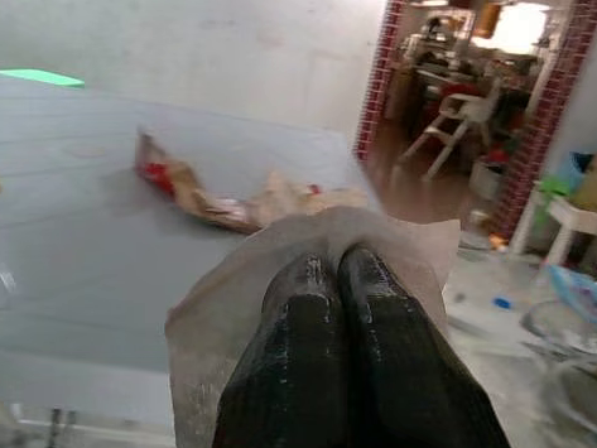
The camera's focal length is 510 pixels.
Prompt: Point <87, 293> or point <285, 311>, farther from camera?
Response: As for point <87, 293> and point <285, 311>, the farther away is point <87, 293>.

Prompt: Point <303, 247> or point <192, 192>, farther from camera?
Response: As for point <303, 247> and point <192, 192>, the farther away is point <192, 192>.

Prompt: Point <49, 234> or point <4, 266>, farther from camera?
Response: As for point <49, 234> and point <4, 266>, the farther away is point <49, 234>.

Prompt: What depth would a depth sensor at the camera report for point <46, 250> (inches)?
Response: Looking through the camera, point <46, 250> is about 15.3 inches away.

